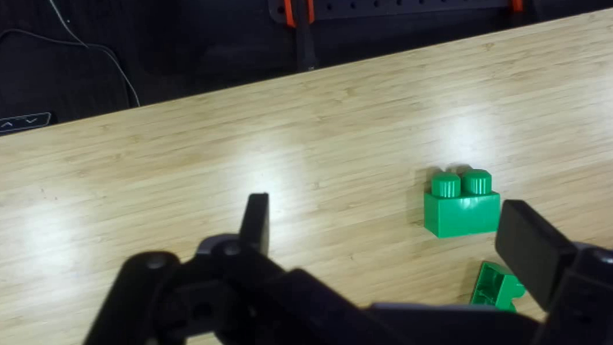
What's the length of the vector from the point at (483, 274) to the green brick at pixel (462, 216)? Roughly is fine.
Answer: 9 cm.
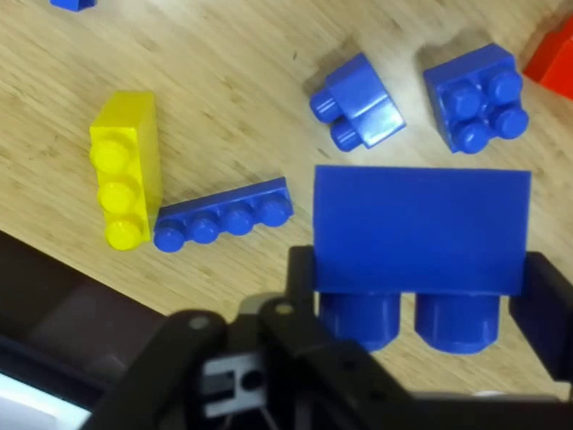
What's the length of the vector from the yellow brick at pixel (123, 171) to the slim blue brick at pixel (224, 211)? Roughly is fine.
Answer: 12 cm.
